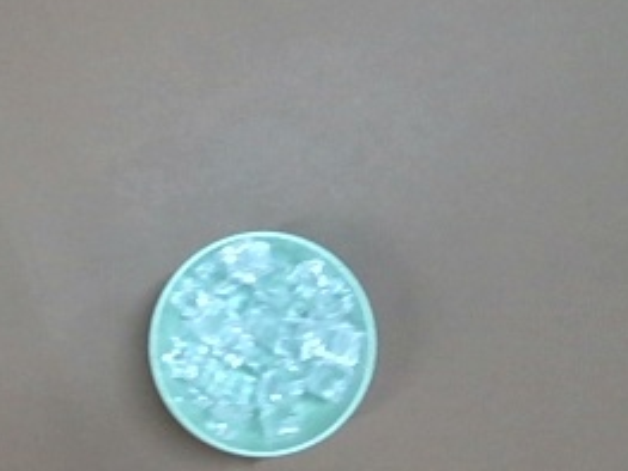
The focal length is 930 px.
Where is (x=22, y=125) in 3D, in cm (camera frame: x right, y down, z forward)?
(-18.9, -7.2, 58.5)

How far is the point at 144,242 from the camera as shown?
59.4 cm

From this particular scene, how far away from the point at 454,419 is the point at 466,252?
4.34 inches

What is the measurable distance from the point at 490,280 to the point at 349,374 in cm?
12.7

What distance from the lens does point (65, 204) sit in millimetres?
587

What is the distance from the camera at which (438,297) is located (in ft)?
2.05

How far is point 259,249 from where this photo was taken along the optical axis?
1.839 feet

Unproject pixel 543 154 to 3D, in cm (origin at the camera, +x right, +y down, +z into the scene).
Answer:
(14.7, -5.2, 64.3)

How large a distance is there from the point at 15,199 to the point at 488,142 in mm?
312

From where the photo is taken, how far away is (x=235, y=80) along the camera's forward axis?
2.003ft

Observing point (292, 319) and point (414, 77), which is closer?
point (292, 319)

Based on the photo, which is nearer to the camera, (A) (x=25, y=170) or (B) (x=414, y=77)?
(A) (x=25, y=170)

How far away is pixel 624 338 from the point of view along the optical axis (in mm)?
645

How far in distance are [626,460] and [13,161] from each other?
17.71 inches

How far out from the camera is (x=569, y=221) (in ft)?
2.11

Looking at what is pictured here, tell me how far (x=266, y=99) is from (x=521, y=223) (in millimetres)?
187

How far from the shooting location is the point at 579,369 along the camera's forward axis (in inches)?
25.13

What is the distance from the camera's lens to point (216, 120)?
0.61 meters

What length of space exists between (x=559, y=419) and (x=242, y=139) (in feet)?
0.92

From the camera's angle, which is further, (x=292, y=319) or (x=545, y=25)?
(x=545, y=25)

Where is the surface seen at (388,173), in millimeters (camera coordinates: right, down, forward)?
(46, -40, 624)
